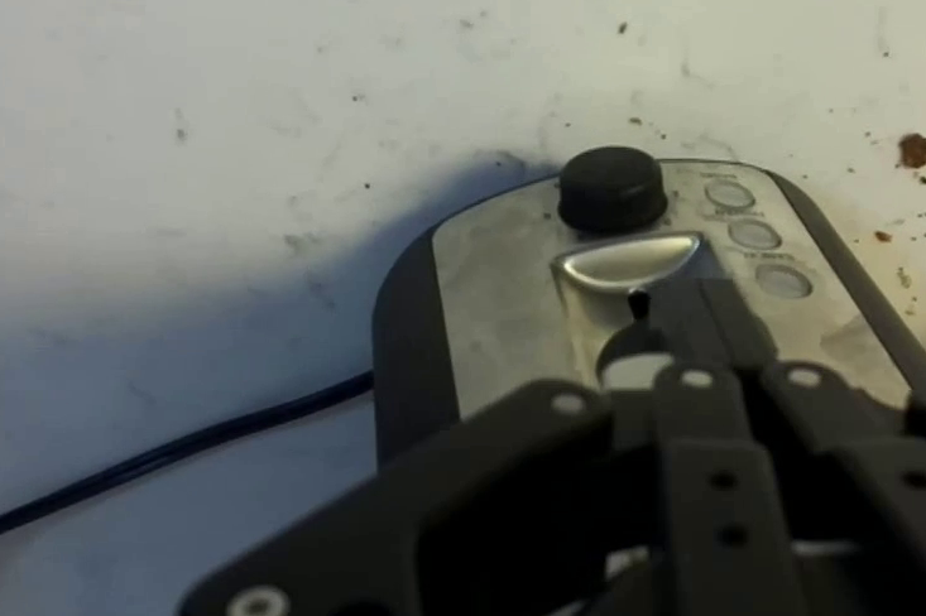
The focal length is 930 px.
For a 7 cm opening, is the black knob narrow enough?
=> yes
